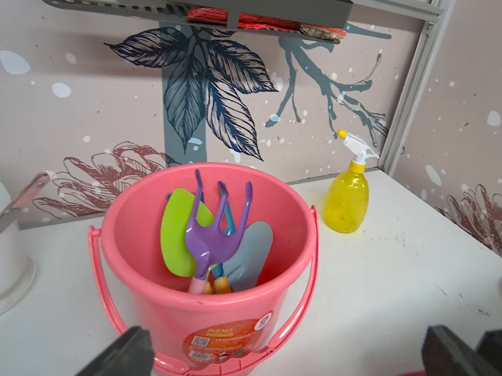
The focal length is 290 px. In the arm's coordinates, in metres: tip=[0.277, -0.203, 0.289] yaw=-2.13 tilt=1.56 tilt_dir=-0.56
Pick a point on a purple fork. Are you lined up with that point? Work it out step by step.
Purple fork: pixel (209, 234)
Going straight down, the gripper lands: below the picture
Error right in the picture ≈ -0.071 m
Error up in the picture ≈ 0.212 m
Picture right, in the arm's axes = (cos(yaw), sin(yaw)) = (cos(-2.13), sin(-2.13)) = (-0.531, -0.848)
Picture up, in the arm's axes = (-sin(yaw), cos(yaw)) = (0.848, -0.531)
Move = error right * picture right + error up * picture up = -0.071 * (-0.531, -0.848) + 0.212 * (0.848, -0.531) = (0.217, -0.052) m
Goal = tip + move = (0.277, -0.203) + (0.217, -0.052) = (0.494, -0.255) m
Distance to move = sqrt(0.217^2 + (-0.052)^2) = 0.223 m
Lined up (within 0.02 m)? 0.223 >= 0.02, so no
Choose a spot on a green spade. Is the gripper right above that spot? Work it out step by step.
Green spade: pixel (178, 234)
Going straight down, the gripper lands: below the picture
Error right in the picture ≈ -0.110 m
Error up in the picture ≈ 0.217 m
Picture right, in the arm's axes = (cos(yaw), sin(yaw)) = (cos(-2.13), sin(-2.13)) = (-0.531, -0.848)
Picture up, in the arm's axes = (-sin(yaw), cos(yaw)) = (0.848, -0.531)
Move = error right * picture right + error up * picture up = -0.110 * (-0.531, -0.848) + 0.217 * (0.848, -0.531) = (0.242, -0.022) m
Goal = tip + move = (0.277, -0.203) + (0.242, -0.022) = (0.519, -0.225) m
Distance to move = sqrt(0.242^2 + (-0.022)^2) = 0.243 m
Lined up (within 0.02 m)? 0.243 >= 0.02, so no
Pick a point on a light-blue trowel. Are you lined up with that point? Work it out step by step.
Light-blue trowel: pixel (250, 252)
Going straight down, the gripper lands: below the picture
Error right in the picture ≈ -0.022 m
Error up in the picture ≈ 0.244 m
Picture right, in the arm's axes = (cos(yaw), sin(yaw)) = (cos(-2.13), sin(-2.13)) = (-0.531, -0.848)
Picture up, in the arm's axes = (-sin(yaw), cos(yaw)) = (0.848, -0.531)
Move = error right * picture right + error up * picture up = -0.022 * (-0.531, -0.848) + 0.244 * (0.848, -0.531) = (0.219, -0.111) m
Goal = tip + move = (0.277, -0.203) + (0.219, -0.111) = (0.496, -0.314) m
Distance to move = sqrt(0.219^2 + (-0.111)^2) = 0.246 m
Lined up (within 0.02 m)? 0.246 >= 0.02, so no
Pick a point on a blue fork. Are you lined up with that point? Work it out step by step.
Blue fork: pixel (224, 203)
Going straight down, the gripper lands: below the picture
Error right in the picture ≈ -0.059 m
Error up in the picture ≈ 0.231 m
Picture right, in the arm's axes = (cos(yaw), sin(yaw)) = (cos(-2.13), sin(-2.13)) = (-0.531, -0.848)
Picture up, in the arm's axes = (-sin(yaw), cos(yaw)) = (0.848, -0.531)
Move = error right * picture right + error up * picture up = -0.059 * (-0.531, -0.848) + 0.231 * (0.848, -0.531) = (0.227, -0.073) m
Goal = tip + move = (0.277, -0.203) + (0.227, -0.073) = (0.504, -0.276) m
Distance to move = sqrt(0.227^2 + (-0.073)^2) = 0.238 m
Lined up (within 0.02 m)? 0.238 >= 0.02, so no
